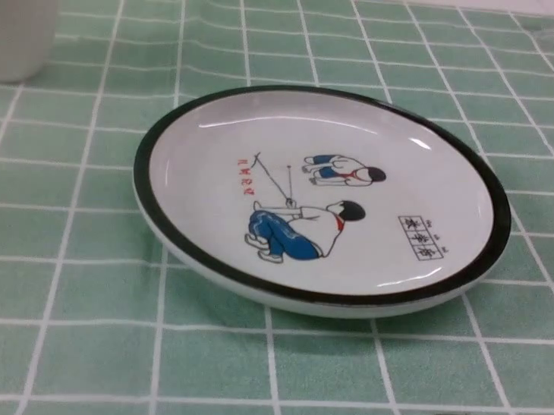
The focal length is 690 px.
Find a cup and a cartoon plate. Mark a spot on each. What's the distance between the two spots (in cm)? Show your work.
Cup: at (0, 29), depth ≈ 39.7 cm
Cartoon plate: at (317, 198), depth ≈ 37.3 cm
Gap in the image plane ≈ 20.7 cm
Depth gap = 39.7 − 37.3 = 2.4 cm
Straight-line distance = √(gap in the image plane² + depth gap²) = √(20.7² + 2.4²) = 20.8 cm
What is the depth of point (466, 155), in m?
0.390
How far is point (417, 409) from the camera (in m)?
0.282
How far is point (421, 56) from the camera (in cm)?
53.3
